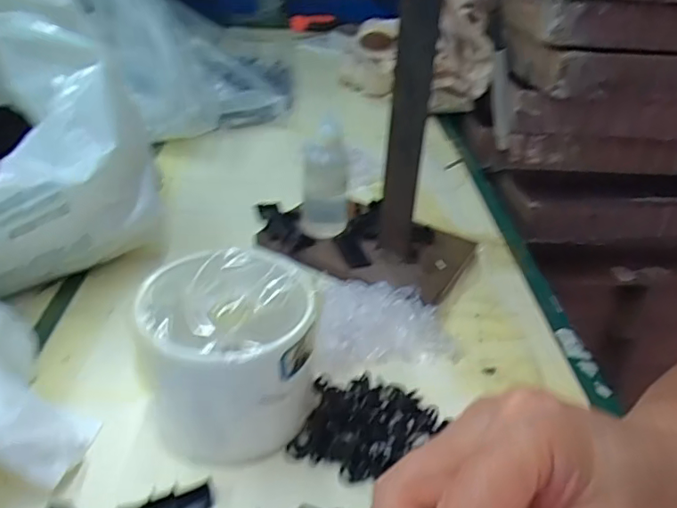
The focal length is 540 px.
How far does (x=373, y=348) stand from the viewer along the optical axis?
13.13 inches

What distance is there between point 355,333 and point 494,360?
8.9cm

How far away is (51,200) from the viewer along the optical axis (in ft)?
0.998

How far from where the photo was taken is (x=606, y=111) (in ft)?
2.068

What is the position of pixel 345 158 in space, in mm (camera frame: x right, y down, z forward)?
(5, -69, 394)

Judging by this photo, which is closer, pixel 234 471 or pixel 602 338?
pixel 234 471

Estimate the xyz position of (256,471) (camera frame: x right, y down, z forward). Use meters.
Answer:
(-0.040, 0.106, 0.266)

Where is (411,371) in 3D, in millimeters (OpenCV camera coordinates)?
(43, 70, 324)

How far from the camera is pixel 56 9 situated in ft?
1.285

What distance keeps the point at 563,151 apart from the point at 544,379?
1.430 feet

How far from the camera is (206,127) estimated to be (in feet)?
1.976

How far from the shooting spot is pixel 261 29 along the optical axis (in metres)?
1.078

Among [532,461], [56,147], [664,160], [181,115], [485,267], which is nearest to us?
[532,461]

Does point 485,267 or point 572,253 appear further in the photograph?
point 572,253

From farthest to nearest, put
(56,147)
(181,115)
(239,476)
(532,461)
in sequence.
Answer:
1. (181,115)
2. (56,147)
3. (239,476)
4. (532,461)

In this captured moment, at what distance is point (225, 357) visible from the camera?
0.229m

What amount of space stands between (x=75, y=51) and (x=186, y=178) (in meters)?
0.176

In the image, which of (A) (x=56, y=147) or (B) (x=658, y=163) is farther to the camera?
(B) (x=658, y=163)

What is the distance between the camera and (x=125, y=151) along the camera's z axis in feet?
1.126

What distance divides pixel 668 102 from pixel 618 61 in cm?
10.0

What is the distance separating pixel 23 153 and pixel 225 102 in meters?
0.298

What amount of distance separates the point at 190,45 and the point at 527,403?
0.562 meters

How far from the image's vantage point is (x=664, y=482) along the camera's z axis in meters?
0.166
